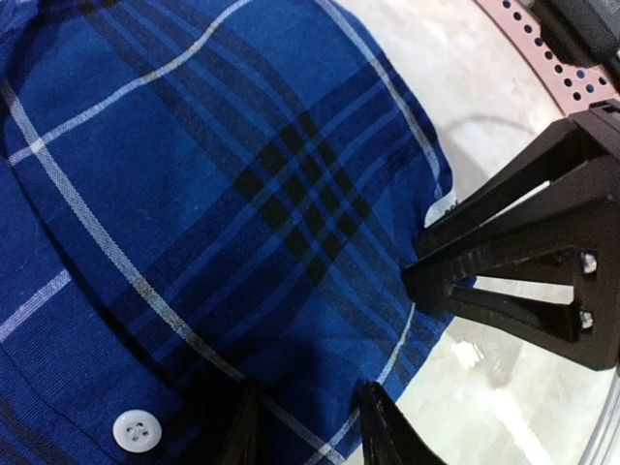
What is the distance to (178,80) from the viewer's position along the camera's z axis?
0.089 metres

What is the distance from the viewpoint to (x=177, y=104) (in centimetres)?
8.8

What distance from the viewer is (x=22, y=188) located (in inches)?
2.50

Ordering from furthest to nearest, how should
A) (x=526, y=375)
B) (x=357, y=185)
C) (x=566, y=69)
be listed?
1. (x=566, y=69)
2. (x=526, y=375)
3. (x=357, y=185)

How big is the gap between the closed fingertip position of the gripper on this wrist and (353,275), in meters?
0.042

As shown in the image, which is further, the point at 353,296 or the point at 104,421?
the point at 353,296

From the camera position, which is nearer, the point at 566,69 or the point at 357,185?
the point at 357,185

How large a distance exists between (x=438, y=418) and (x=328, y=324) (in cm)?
7.8

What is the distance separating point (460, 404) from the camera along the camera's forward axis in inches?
4.99

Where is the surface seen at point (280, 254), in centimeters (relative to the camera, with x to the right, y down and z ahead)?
(-0.8, 0.8, 9.5)

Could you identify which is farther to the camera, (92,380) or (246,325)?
(246,325)

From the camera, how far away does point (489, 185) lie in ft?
0.352

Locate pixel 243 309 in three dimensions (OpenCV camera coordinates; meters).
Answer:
(-0.018, 0.023, 0.088)

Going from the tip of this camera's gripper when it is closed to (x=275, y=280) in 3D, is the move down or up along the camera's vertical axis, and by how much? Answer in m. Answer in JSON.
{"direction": "up", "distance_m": 0.037}

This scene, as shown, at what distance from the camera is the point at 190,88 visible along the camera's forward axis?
0.295 feet

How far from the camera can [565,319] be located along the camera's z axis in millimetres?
82

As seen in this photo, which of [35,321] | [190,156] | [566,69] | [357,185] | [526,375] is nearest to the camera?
[35,321]

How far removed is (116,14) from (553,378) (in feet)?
0.936

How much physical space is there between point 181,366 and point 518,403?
17.2cm

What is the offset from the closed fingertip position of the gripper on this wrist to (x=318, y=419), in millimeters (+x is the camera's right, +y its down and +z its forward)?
(3, 7, -3)

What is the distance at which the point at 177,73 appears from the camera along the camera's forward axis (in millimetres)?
89

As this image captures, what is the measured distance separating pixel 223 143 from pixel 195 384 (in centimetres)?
6.9

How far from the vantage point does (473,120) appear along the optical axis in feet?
0.577

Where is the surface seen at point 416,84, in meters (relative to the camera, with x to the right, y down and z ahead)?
(0.060, -0.079, 0.166)

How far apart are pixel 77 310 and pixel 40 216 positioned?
2.6 cm

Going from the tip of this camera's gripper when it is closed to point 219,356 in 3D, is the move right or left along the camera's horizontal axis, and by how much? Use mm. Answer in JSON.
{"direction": "left", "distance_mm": 25}
